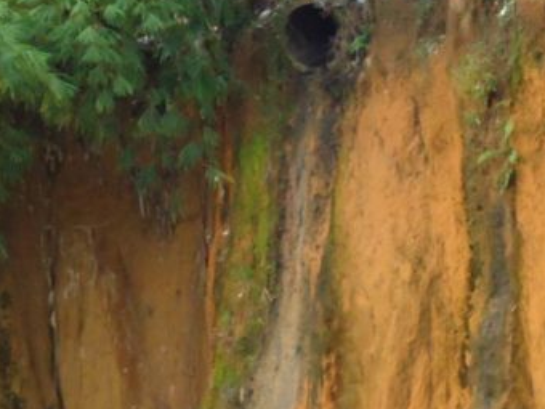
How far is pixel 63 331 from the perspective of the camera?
1168 centimetres

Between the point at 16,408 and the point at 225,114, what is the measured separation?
273 cm

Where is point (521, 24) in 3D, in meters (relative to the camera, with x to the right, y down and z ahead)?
(1.60, -1.15, 9.54)

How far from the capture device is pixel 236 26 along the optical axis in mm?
11158

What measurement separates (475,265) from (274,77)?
98.9 inches

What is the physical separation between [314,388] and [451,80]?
2.27 m

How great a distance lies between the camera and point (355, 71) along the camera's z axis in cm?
1083

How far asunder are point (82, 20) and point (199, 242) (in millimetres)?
2558

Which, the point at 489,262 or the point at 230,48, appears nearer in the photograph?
the point at 489,262

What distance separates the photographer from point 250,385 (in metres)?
10.5

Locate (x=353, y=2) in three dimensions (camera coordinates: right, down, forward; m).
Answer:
(0.59, -1.47, 10.85)

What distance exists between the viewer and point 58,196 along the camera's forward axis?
11.6 metres

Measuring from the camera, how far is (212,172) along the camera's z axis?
1069cm

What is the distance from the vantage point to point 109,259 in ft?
38.2

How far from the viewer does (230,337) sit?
35.3 feet

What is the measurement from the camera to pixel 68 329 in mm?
11680

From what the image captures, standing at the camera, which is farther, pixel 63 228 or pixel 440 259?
pixel 63 228

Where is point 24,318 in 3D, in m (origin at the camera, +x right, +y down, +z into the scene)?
(-1.90, 0.87, 11.65)

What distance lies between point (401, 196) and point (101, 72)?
2152 millimetres

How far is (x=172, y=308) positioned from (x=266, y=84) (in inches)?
73.7
